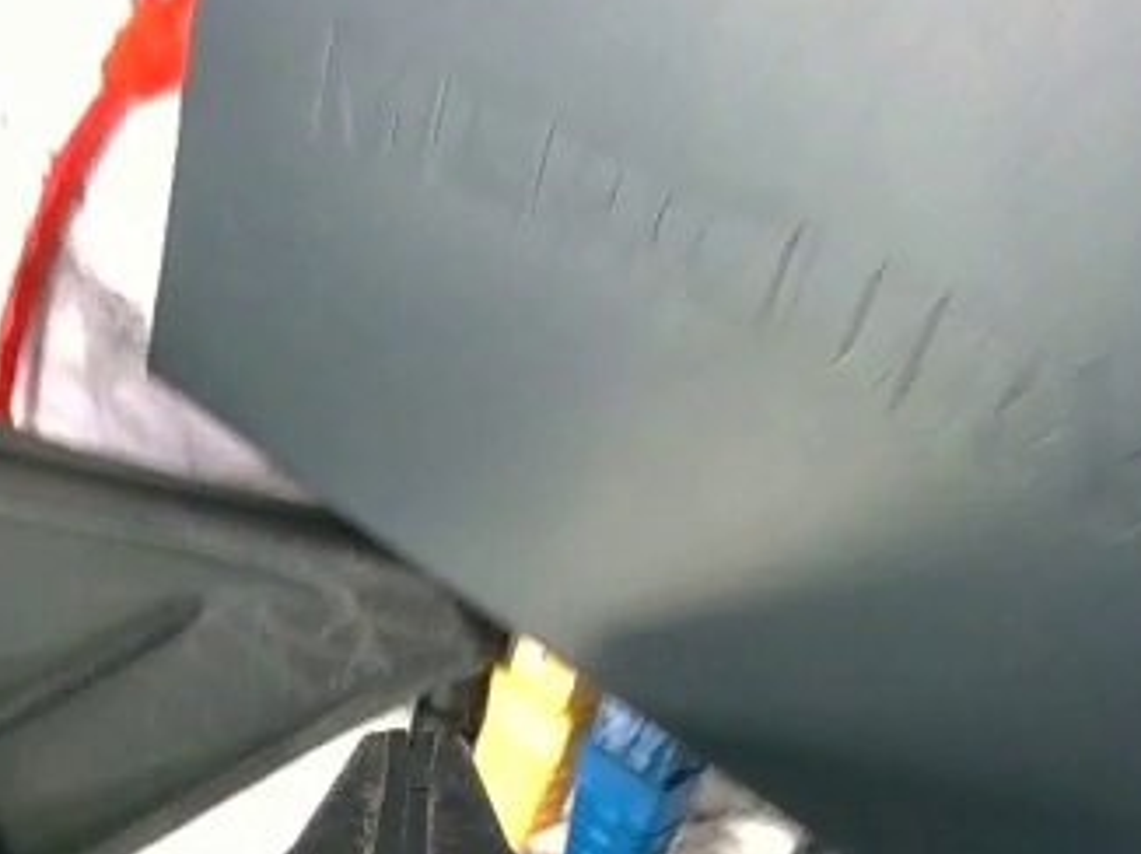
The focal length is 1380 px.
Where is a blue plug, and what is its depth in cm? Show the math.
Location: (628, 806)
Edges: (573, 803), (668, 849)
Span in the image = sqrt((668 - 573)^2 + (849 - 803)^2) = 106 px
True span: about 1.3 cm
Depth = focal length * true span / span in the image = 1380 * 1.3 / 106 = 16.9 cm
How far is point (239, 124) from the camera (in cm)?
16.7
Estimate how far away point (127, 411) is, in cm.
24.3
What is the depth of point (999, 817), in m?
0.125
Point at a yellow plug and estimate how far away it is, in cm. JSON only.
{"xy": [533, 722], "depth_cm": 17.3}
